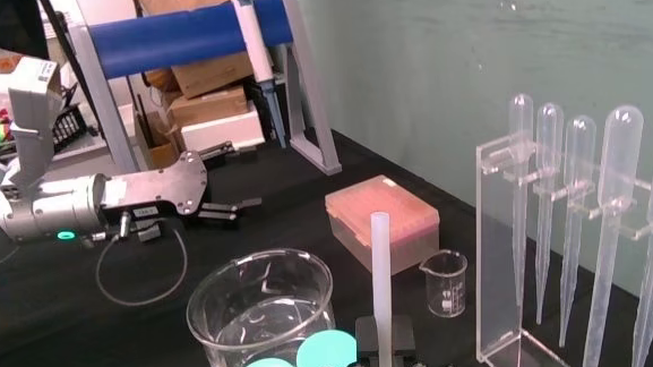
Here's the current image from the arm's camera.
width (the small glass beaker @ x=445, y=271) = 34 mm
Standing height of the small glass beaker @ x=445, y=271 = 46 mm
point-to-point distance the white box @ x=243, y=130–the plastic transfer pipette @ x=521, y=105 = 1624 mm
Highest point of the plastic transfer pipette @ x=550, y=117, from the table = 217 mm
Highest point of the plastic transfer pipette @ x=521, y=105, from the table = 217 mm
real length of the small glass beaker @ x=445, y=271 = 59 mm
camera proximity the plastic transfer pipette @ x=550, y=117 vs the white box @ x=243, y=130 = The plastic transfer pipette
